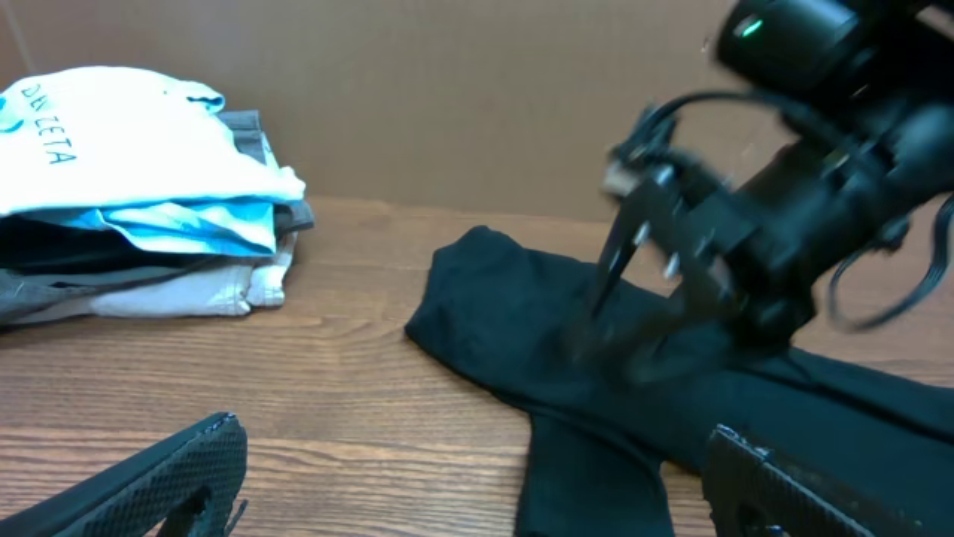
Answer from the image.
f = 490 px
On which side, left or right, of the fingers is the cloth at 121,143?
left
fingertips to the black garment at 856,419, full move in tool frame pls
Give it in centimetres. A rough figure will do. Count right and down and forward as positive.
[+28, +19, +20]
